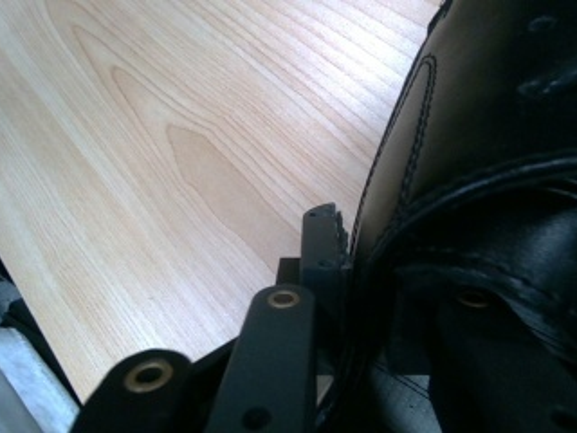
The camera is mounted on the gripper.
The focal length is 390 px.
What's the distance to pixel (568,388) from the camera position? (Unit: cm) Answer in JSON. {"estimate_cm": 5.0}
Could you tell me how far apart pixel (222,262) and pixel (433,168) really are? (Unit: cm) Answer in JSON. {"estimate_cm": 12.8}
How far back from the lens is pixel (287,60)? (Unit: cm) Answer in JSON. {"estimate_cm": 18.5}
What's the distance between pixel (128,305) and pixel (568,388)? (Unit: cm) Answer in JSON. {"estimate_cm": 19.0}
